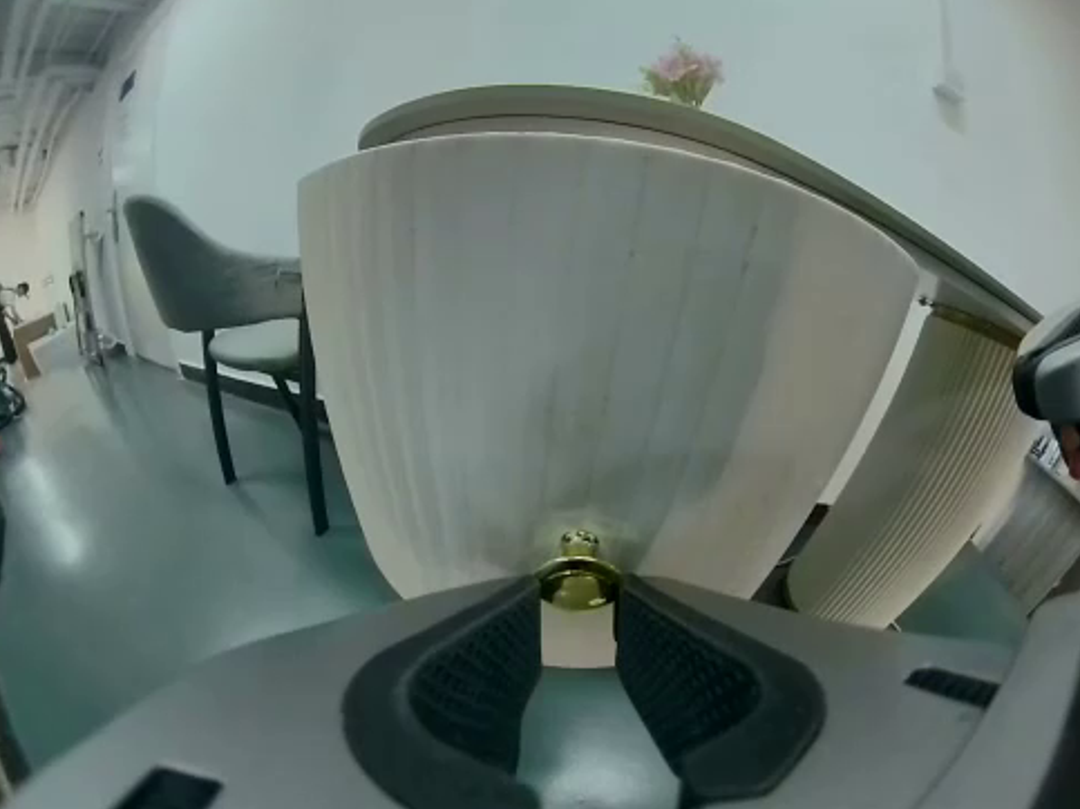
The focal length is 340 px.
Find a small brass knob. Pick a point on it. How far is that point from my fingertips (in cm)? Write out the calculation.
Where the fingertips would meet: at (600, 568), depth ≈ 11.0 cm
Small brass knob: at (578, 575), depth ≈ 9.9 cm
Forward = object depth - fingertip depth = 9.9 - 11.0 = -1.1 cm
Right of the fingertips ≈ -0.8 cm
Down from the fingertips ≈ -0.3 cm
Total distance = sqrt(forward^2 + right^2 + down^2) = sqrt((-1.1)^2 + (-0.8)^2 + (-0.3)^2) = 1.4 cm
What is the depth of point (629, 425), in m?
0.098
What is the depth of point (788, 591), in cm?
78.8
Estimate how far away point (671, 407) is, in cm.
9.7
